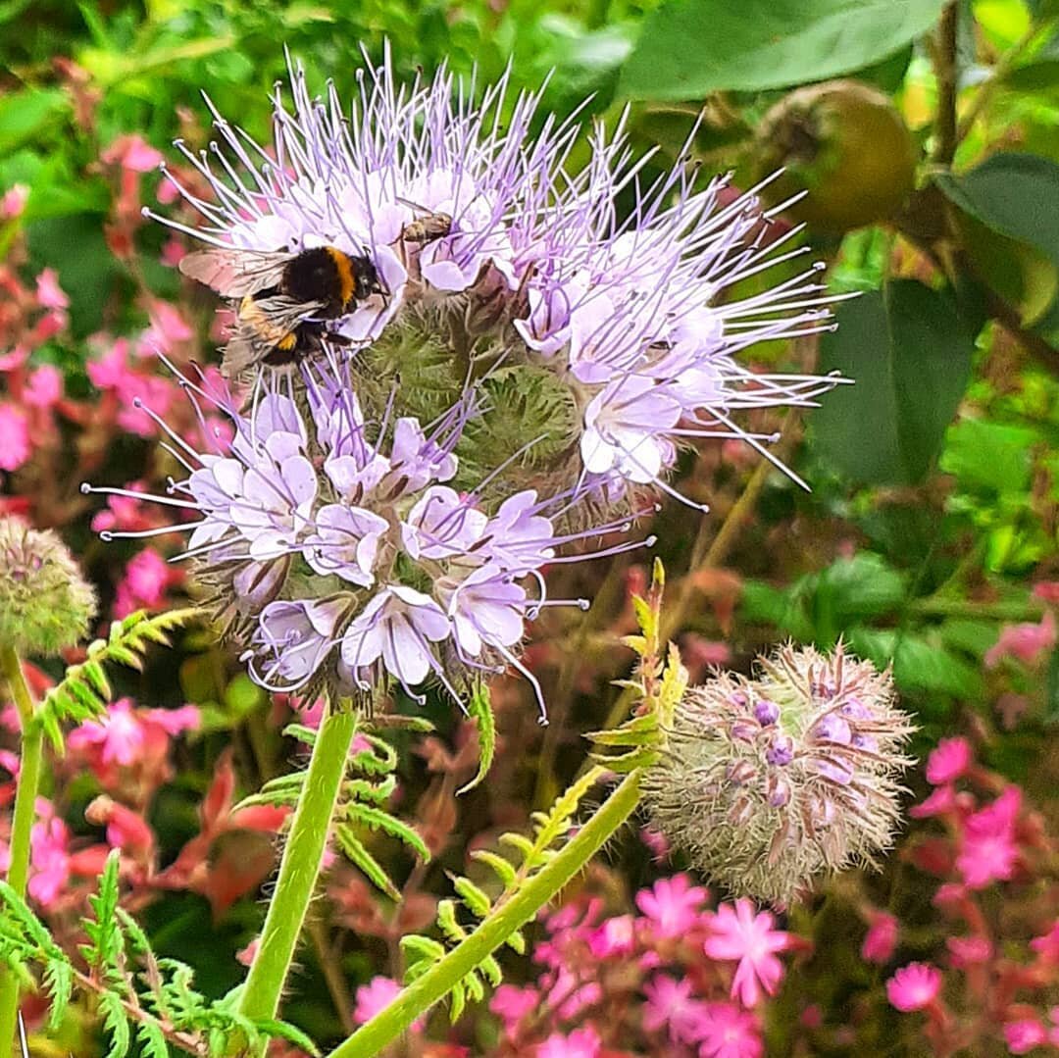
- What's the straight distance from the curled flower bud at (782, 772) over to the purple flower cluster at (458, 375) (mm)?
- About 44 millimetres.
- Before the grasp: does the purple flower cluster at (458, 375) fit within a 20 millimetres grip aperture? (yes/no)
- No.
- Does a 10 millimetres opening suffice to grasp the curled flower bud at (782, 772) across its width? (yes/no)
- No.
